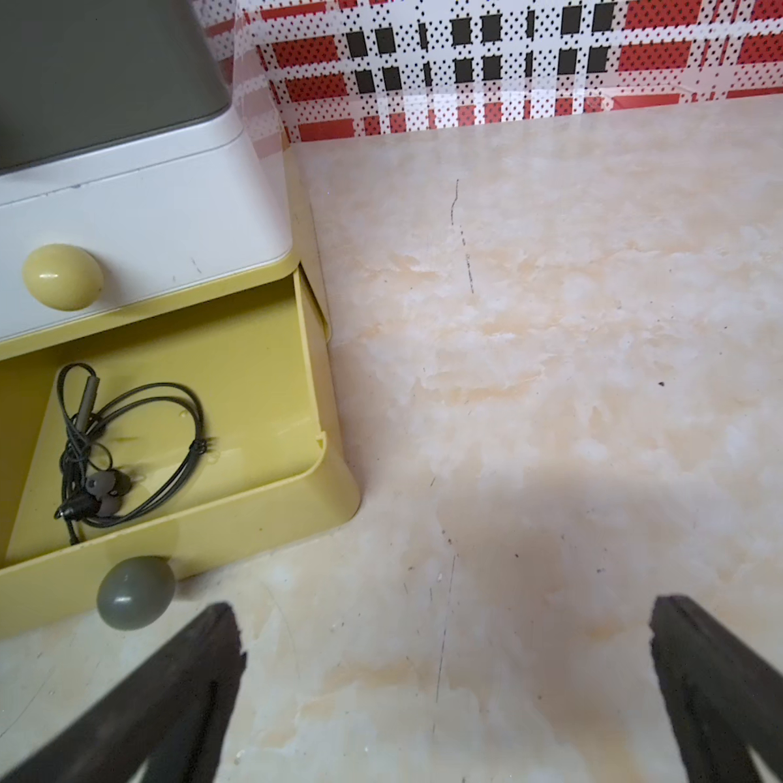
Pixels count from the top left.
(1) For the shortest reach from an image edge to the yellow knob, should the arm enter from the right or left edge?
Solution: Left
(2) Turning the photo upside down by spinning it 180 degrees, on which side would the yellow knob appear, left or right?
Solution: Right
